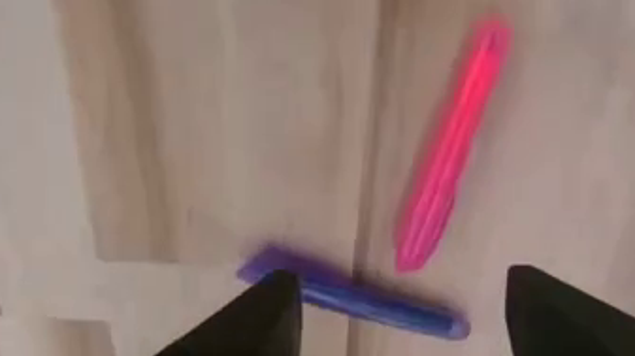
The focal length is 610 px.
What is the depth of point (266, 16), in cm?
17.6
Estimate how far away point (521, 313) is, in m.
0.098
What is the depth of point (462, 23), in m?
0.177
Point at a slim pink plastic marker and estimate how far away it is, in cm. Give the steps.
Location: (434, 187)
Opposite edges: (405, 270), (499, 20)
Apparent size = sqrt((499 - 405)^2 + (270 - 20)^2) = 267 px
True size ≈ 9.1 cm
Distance from the camera = focal length * true size / apparent size = 610 * 9.1 / 267 = 20.8 cm
